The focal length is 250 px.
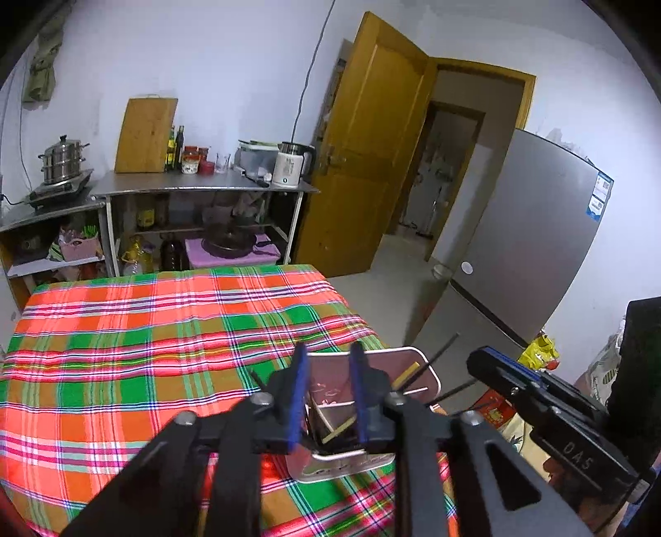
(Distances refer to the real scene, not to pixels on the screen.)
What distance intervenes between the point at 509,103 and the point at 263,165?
2.613 metres

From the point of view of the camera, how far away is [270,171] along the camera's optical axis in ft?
4.316

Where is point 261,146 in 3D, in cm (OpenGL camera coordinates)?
(-35.6, 75.3, -121.2)

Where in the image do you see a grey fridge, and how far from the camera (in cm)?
(537, 231), 70.3 cm

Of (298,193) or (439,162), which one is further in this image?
(439,162)

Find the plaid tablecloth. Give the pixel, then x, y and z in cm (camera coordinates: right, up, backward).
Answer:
(124,331), at (-33.7, -7.8, -32.1)

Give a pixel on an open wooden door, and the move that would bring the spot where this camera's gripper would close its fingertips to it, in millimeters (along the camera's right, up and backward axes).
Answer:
(372,145), offset (299, 938, -1333)

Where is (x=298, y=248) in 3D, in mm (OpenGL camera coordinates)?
(-181, 230, -1631)

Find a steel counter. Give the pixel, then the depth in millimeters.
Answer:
(198, 184), 1002 millimeters

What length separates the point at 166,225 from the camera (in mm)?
1230

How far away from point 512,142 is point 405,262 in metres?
2.040

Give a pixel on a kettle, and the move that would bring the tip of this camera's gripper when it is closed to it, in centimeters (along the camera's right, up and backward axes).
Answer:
[291,165], offset (-17.3, 62.6, -104.0)

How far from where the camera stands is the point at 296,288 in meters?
0.566

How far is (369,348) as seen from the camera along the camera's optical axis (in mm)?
442

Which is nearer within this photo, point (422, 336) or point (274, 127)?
point (422, 336)

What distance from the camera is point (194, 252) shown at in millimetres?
1240

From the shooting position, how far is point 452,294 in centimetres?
105.4

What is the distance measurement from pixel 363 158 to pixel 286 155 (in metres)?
0.591

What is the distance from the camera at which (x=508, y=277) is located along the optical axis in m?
0.835

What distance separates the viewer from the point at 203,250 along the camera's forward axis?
1.271 metres

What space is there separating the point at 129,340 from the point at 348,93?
1.509m

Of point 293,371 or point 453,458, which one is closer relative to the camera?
point 453,458

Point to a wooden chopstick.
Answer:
(407, 374)
